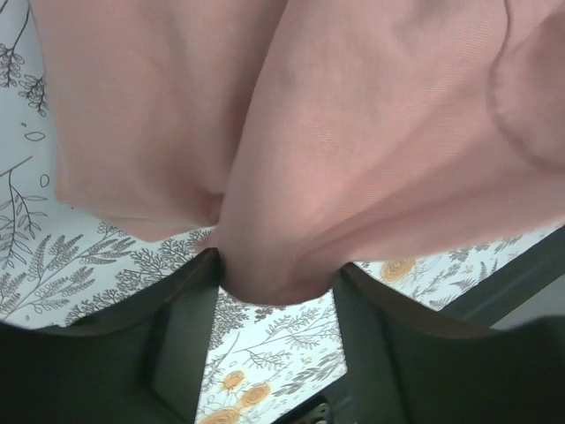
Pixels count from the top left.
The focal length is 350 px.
depth of the spot at pixel 67,59
Report lengths in cm.
=> Roughly 12.9 cm.
Camera distance of the pink t-shirt located at 274,266, in cm?
=> Depth: 12.9 cm.
What's the camera depth reading for the spot at pixel 320,365, in cm?
=> 33.3 cm or so.
depth check: the spot at pixel 522,350 vs the spot at pixel 380,357, which is farther
=> The spot at pixel 380,357 sits farther back.
Give me the depth of the spot at pixel 275,155. Report lengths in cm.
=> The spot at pixel 275,155 sits about 11.5 cm away.
Any idea how far the spot at pixel 270,178 is from the pink t-shirt located at 274,266, in cm?
=> About 3.4 cm apart.
